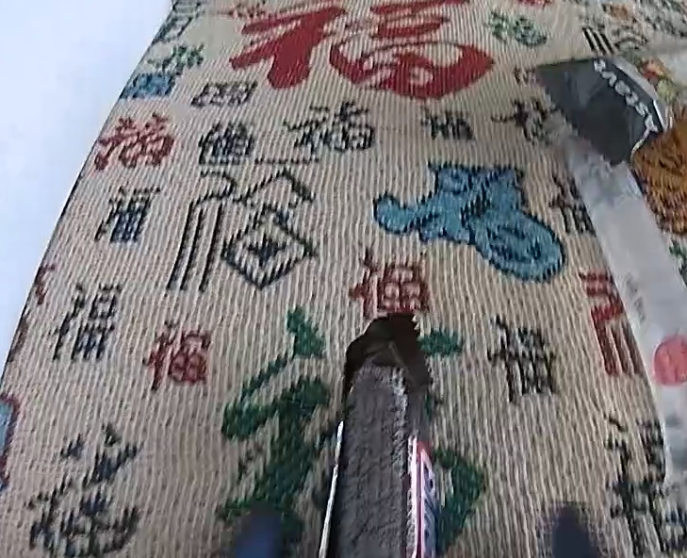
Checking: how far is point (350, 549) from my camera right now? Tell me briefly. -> Maybe 10 centimeters.
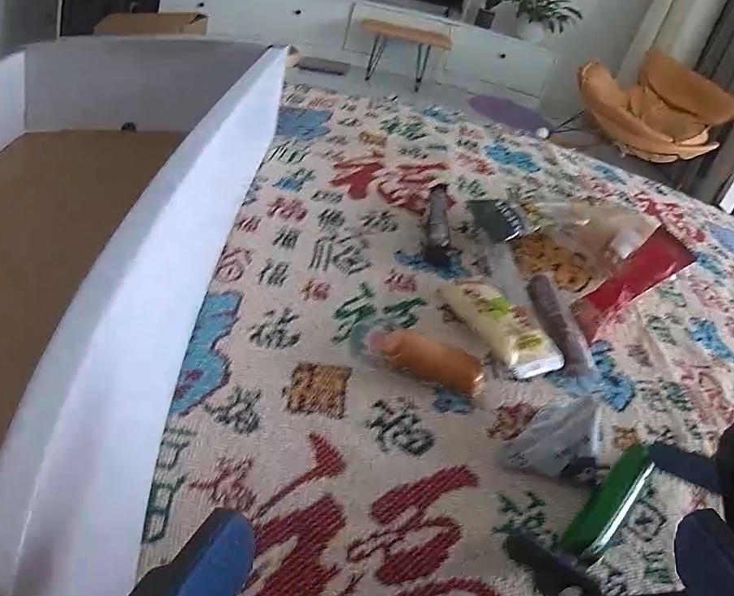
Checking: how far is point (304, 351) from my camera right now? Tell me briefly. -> Maybe 28 centimeters.
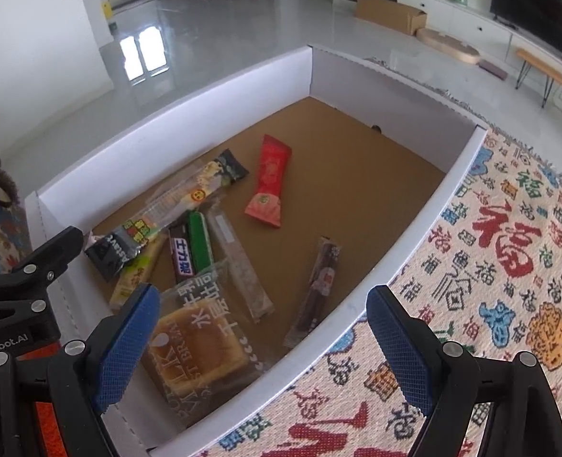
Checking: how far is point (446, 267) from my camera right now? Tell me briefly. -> Maybe 30 centimeters.
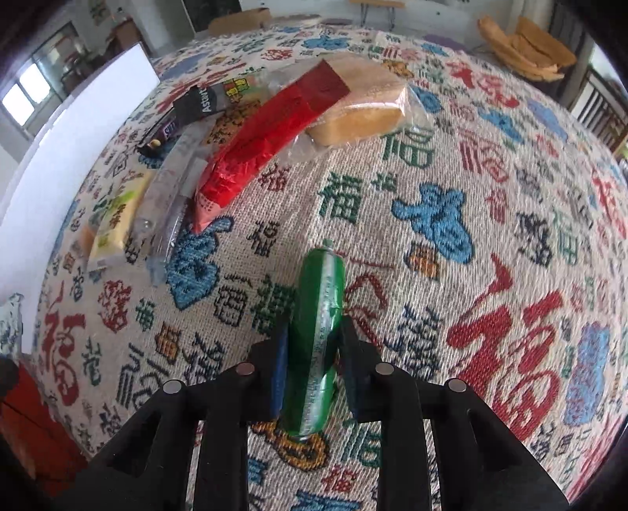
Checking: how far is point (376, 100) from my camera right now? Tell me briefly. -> Maybe 12 centimeters.
